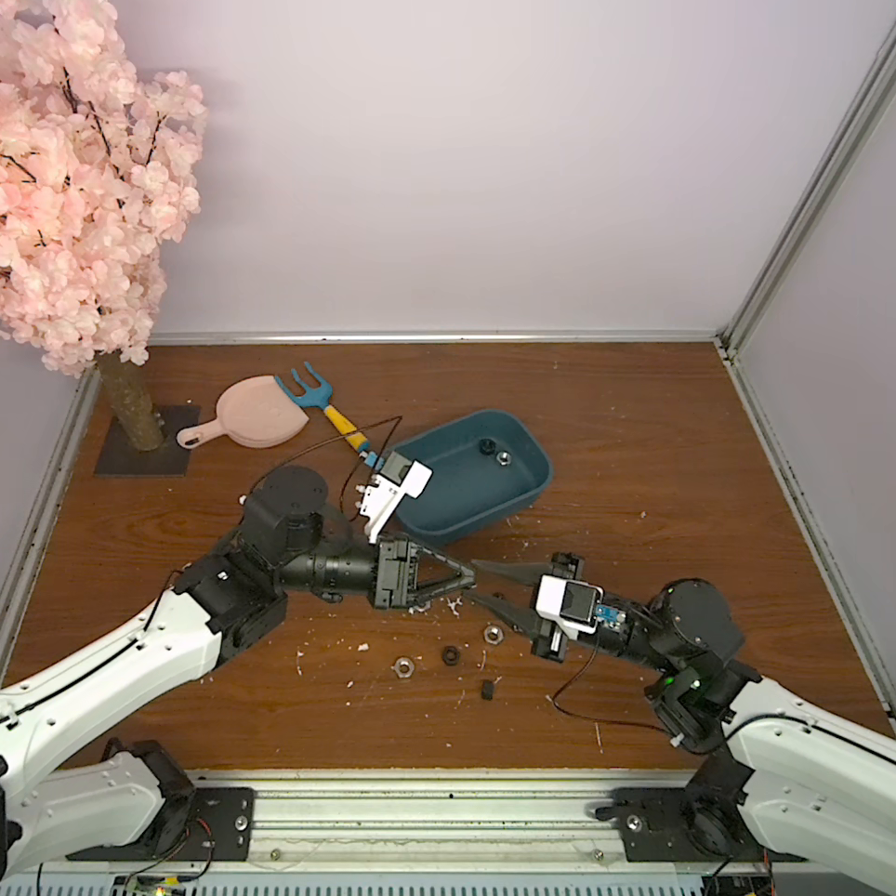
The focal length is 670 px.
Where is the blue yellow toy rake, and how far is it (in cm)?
(311, 391), 114.8 cm
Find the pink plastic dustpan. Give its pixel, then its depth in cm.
(253, 412), 113.5 cm
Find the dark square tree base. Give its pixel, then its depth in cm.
(171, 457), 107.3 cm
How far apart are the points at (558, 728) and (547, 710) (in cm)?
2.2
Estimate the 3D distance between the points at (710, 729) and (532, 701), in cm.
27.6
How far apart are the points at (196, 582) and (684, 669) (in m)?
0.43
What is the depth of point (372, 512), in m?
0.66
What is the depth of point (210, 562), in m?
0.60
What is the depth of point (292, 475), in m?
0.60
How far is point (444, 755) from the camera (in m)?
0.80
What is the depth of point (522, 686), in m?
0.85
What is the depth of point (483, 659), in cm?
86.8
